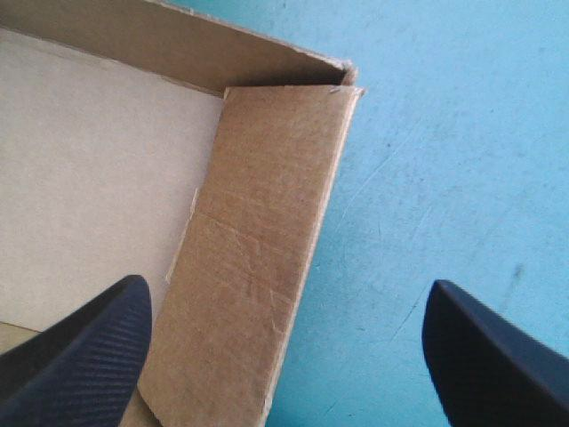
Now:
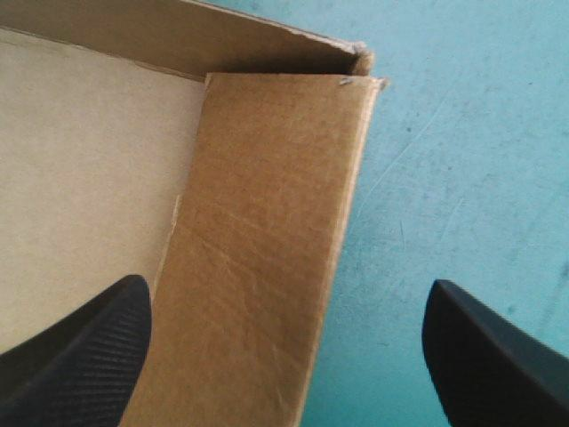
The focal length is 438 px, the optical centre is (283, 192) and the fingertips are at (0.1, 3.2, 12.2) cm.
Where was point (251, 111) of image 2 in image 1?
[261, 116]
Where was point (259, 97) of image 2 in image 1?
[268, 104]
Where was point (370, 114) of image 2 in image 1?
[351, 114]
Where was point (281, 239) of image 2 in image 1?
[280, 211]
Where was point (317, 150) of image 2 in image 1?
[311, 142]
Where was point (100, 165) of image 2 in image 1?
[127, 163]
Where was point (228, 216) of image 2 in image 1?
[238, 199]
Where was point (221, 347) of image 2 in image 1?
[229, 298]
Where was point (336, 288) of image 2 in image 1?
[322, 277]
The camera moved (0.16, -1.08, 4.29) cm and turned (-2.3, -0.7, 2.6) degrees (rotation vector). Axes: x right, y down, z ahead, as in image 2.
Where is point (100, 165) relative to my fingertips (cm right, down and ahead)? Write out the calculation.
In image 1: (127, 163)
Lens distortion: small
Corrected for the turn = (127, 163) rotated by (2.3, 0.7, -2.6) degrees = (131, 152)
Shift in x = 131 - 100 = 31 px
Pixels from centre = 131 - 283 = -152 px
Depth = (focal length · move right - pixels from centre · move ahead) / shift = (438 · 0.16 - (-152) · 4.29) / 31 = (70.08 - (-652.08)) / 31 = 722.16 / 31 = 23.3 cm
Right of the camera = (x - centre x) · depth / focal length = (100 - 283) · 23.3 / 438 = -9.7 cm
Down from the camera = (y - centre y) · depth / focal length = (165 - 192) · 23.3 / 438 = -1.4 cm
Offset = (right, down, depth) - fingertips = (-9.7, -1.4, 23.3) - (0.1, 3.2, 12.2) = (-9.8, -4.6, 11.1) cm
Between the fingers? no
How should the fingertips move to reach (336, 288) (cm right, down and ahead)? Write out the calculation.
In image 1: (322, 277)
Lens distortion: small
Corrected for the turn = (322, 277) rotated by (2.3, 0.7, -2.6) degrees = (331, 257)
Shift in y = 257 - 288 = -31 px
Pixels from centre = 257 - 192 = 65 px
Depth = (focal length · move down - pixels from centre · move ahead) / shift = (438 · (-1.08) - 65 · 4.29) / (-31) = (-473.04 - 278.85) / (-31) = -751.89 / (-31) = 24.3 cm
Right of the camera = (x - centre x) · depth / focal length = (336 - 283) · 24.3 / 438 = 2.9 cm
Down from the camera = (y - centre y) · depth / focal length = (288 - 192) · 24.3 / 438 = 5.3 cm
Offset = (right, down, depth) - fingertips = (2.9, 5.3, 24.3) - (0.1, 3.2, 12.2) = (2.8, 2.1, 12.1) cm
Between the fingers? no
